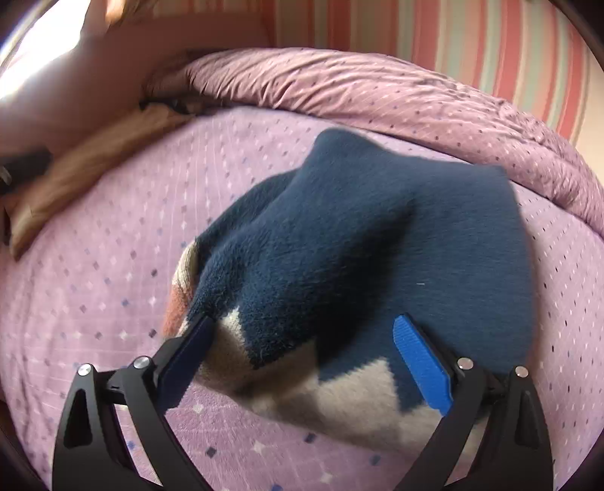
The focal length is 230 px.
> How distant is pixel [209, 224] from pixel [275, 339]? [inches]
around 8.1 inches
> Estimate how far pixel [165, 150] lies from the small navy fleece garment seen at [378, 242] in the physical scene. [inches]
around 21.6 inches
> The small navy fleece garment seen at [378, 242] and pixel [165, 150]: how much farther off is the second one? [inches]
around 12.7 inches
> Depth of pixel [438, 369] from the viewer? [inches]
around 2.6 inches
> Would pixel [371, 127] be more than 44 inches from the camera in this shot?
nope
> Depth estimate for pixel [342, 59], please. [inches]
around 18.1 inches
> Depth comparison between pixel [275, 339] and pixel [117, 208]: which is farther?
pixel [117, 208]
